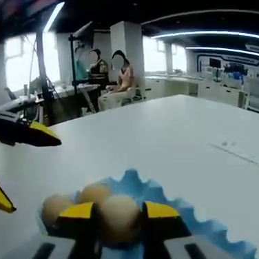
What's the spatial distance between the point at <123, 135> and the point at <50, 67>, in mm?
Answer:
About 4242 millimeters
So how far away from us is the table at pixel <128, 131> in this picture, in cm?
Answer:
About 41.2 centimeters
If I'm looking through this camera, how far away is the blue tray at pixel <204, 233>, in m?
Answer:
About 0.104 meters
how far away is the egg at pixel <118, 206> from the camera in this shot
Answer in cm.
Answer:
About 10.6 centimeters
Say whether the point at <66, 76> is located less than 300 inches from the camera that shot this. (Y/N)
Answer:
Y
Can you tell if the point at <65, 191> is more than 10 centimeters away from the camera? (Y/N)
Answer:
Y
